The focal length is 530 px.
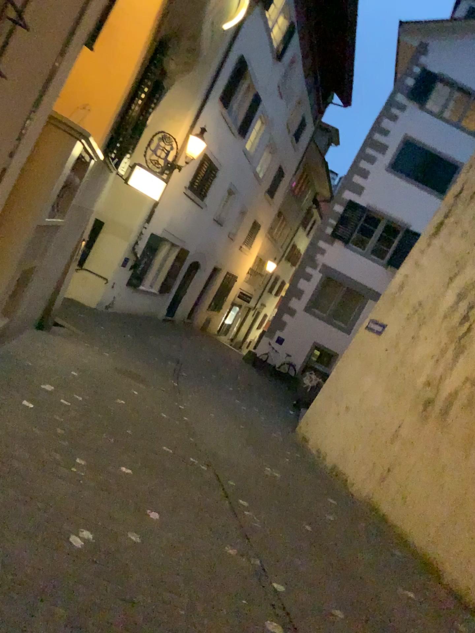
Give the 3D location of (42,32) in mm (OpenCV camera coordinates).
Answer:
(-879, -1253, 2385)

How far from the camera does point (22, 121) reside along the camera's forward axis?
8.41ft

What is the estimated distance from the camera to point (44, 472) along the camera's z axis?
324 cm

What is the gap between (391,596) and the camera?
13.4 feet

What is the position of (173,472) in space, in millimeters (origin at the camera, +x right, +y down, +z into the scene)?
(-556, 1418, 4613)

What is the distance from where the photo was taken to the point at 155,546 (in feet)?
9.99

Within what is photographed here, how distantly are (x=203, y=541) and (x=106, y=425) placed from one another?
176cm

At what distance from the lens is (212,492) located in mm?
4664

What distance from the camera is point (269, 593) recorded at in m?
3.20

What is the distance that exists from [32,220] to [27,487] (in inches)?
96.4

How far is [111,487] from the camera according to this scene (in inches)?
140

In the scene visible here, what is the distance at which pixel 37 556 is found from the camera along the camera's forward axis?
2.32 meters

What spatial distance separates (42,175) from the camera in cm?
433

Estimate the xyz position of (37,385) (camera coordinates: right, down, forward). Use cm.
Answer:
(-185, 71, 491)
